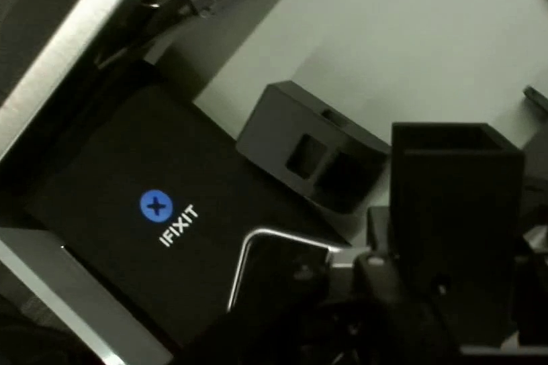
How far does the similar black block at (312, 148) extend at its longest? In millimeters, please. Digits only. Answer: 83
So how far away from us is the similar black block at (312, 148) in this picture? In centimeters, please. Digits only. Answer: 28.3
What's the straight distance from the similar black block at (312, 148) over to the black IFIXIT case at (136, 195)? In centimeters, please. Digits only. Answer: 12.1
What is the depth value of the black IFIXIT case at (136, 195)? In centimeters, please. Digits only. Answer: 31.3
